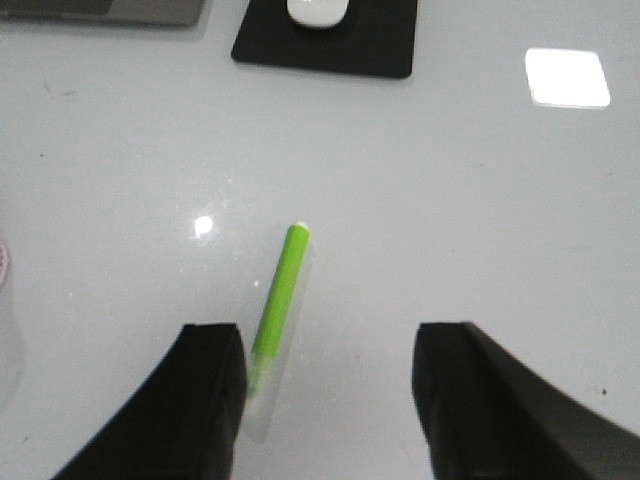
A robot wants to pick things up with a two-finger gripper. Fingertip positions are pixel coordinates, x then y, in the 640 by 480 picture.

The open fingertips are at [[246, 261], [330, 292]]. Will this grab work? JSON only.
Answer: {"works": true}

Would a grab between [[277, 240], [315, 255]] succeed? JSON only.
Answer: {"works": true}

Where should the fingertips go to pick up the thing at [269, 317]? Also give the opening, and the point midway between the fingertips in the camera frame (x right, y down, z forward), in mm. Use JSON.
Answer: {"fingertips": [[256, 284], [310, 296]], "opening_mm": 38, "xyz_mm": [-23, 42, 333]}

